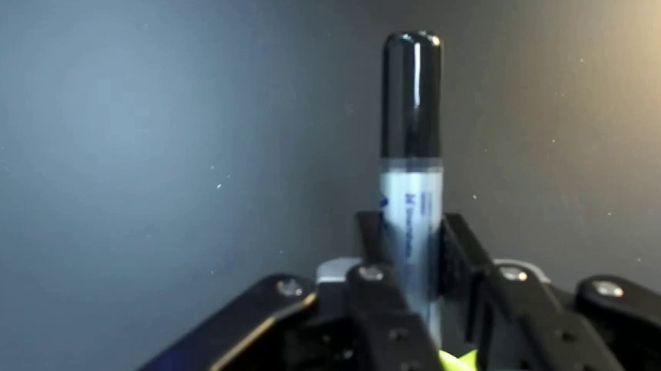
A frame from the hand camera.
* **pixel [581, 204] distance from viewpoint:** 36.4 centimetres.
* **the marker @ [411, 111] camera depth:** 16.2 centimetres.
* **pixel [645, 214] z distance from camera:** 36.8 centimetres.
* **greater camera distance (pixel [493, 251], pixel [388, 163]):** Pixel [493, 251].
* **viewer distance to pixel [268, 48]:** 37.7 centimetres.
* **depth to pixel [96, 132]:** 34.1 centimetres.
